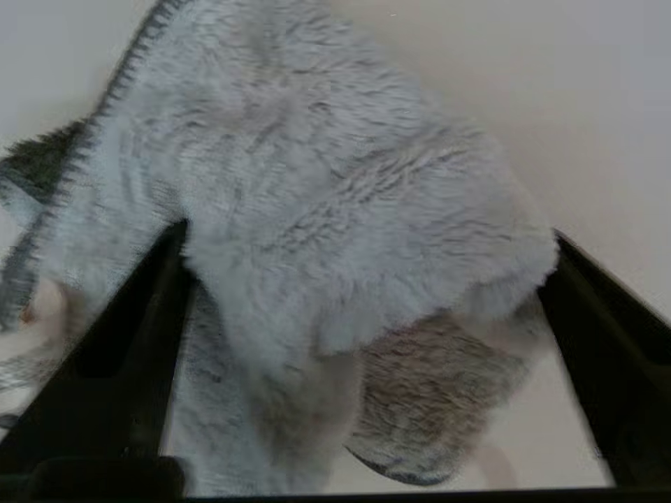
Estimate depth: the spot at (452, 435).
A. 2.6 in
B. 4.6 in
B

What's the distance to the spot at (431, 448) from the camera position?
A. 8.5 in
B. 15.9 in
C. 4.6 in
C

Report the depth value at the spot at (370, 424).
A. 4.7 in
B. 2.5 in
A

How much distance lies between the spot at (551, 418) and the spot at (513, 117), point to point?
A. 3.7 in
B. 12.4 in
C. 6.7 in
A

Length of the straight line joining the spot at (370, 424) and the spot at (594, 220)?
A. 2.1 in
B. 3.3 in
B

